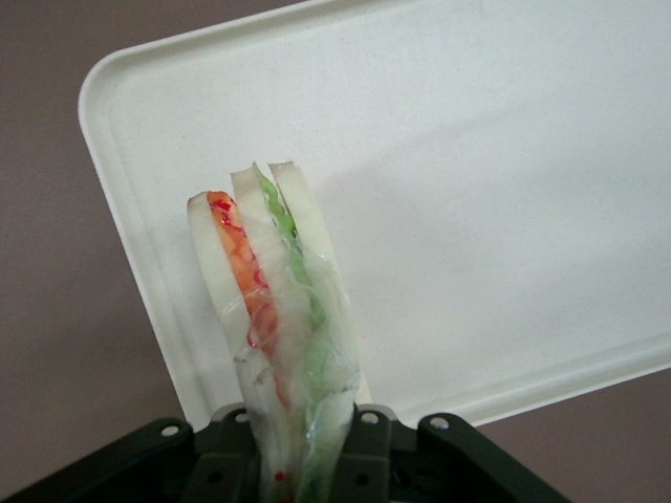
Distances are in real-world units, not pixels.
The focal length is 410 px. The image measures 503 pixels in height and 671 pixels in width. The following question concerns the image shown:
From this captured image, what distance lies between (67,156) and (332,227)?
15.6 cm

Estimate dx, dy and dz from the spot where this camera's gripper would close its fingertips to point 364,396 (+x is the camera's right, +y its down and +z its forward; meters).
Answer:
(0.028, 0.034, 0.089)

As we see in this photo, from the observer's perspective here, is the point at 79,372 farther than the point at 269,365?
Yes

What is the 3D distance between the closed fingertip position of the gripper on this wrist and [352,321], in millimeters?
92

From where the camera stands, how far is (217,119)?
9.08 inches

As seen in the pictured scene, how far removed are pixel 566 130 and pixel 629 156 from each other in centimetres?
4.5

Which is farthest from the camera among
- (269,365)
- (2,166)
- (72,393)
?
(72,393)

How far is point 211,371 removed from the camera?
24.9 cm

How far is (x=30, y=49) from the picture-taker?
22.0 centimetres

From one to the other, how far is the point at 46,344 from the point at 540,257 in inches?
12.13

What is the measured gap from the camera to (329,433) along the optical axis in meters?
0.104

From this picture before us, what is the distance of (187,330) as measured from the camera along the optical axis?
0.245 m

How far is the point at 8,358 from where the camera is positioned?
24.2 cm

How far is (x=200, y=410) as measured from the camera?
0.823 feet

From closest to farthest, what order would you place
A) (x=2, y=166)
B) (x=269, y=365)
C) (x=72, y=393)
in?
(x=269, y=365) → (x=2, y=166) → (x=72, y=393)

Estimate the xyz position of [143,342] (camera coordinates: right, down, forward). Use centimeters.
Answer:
(-11.9, 5.2, 24.7)

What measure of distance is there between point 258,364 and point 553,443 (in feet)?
0.834

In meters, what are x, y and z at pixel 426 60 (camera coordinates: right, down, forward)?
(0.051, -0.114, 0.235)

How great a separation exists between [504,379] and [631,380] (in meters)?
0.089

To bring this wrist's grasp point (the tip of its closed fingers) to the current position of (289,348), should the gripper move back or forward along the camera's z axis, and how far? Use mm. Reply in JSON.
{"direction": "back", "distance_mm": 51}

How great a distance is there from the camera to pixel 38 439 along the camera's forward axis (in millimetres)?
250

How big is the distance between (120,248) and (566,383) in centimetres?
29.6

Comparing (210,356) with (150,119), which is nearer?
(150,119)

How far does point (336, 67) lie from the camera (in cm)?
23.2

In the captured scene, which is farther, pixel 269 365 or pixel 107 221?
pixel 107 221

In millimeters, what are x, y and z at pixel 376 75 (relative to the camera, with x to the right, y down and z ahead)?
(22, -105, 234)

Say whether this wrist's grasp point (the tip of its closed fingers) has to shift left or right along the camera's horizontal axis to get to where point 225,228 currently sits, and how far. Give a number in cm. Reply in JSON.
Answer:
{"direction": "left", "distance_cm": 2.4}
